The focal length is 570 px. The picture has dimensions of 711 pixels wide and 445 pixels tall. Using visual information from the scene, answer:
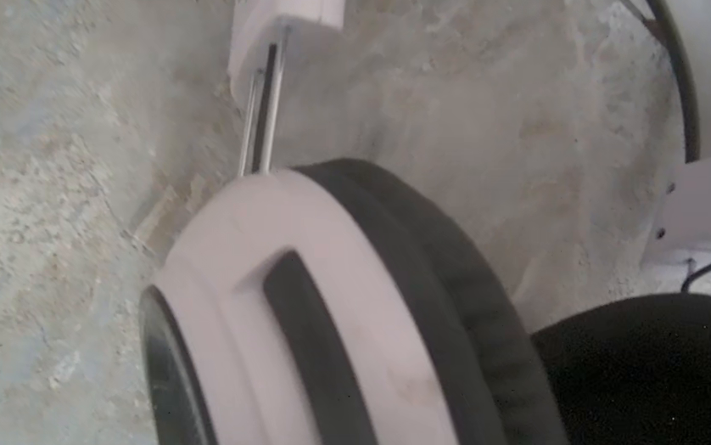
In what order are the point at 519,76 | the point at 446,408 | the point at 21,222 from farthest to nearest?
the point at 519,76, the point at 21,222, the point at 446,408

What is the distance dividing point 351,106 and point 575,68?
83 millimetres

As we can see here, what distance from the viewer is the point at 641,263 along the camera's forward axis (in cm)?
21.3

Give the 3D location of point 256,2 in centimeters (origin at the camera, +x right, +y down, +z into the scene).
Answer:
(-2.3, -4.6, 12.4)

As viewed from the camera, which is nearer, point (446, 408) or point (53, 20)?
point (446, 408)

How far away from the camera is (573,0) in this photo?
0.203m

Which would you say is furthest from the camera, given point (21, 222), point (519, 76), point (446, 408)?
point (519, 76)

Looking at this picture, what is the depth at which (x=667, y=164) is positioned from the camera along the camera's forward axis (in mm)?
217

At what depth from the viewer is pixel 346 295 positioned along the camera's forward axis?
8.7 cm

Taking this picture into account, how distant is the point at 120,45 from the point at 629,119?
17.3cm

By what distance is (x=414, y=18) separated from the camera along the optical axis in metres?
0.183

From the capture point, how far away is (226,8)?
6.45 inches

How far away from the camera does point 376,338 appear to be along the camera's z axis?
0.276 feet

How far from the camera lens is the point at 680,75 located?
8.04 inches

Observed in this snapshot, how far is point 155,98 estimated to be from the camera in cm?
15.8

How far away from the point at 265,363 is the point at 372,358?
0.016 m

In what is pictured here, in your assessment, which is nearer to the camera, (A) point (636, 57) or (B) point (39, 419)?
(B) point (39, 419)

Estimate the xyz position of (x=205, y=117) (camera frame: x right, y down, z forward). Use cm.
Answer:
(-4.5, -2.9, 16.3)

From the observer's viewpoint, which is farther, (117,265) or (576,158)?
(576,158)

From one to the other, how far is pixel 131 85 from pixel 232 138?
0.104ft

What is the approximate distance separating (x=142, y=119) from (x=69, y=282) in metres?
0.047

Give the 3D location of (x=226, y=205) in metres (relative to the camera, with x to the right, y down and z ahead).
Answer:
(-0.024, -0.003, 0.101)

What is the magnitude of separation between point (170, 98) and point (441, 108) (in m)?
0.086
